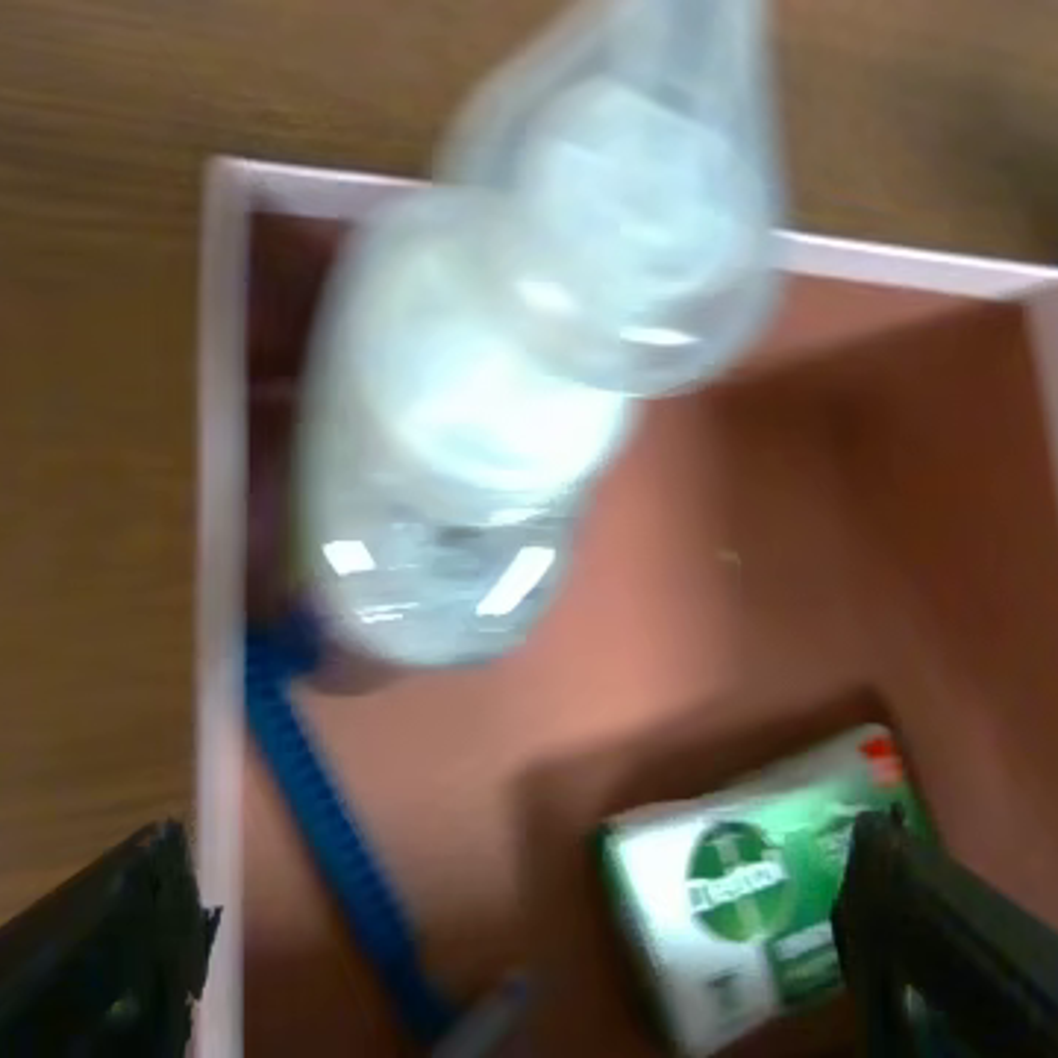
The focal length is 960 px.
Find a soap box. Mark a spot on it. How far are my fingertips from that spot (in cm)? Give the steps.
Where the fingertips would meet: pixel (519, 869), depth ≈ 9.5 cm
Soap box: pixel (747, 912), depth ≈ 22.9 cm
Forward = object depth − fingertip depth = 22.9 − 9.5 = 13.4 cm
Right of the fingertips ≈ 5.4 cm
Down from the fingertips ≈ 5.8 cm
Straight-line distance = √(forward² + right² + down²) = √(13.4² + 5.4² + 5.8²) = 15.6 cm
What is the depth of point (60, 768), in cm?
21.5
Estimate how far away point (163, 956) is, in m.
0.086
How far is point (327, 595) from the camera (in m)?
0.148
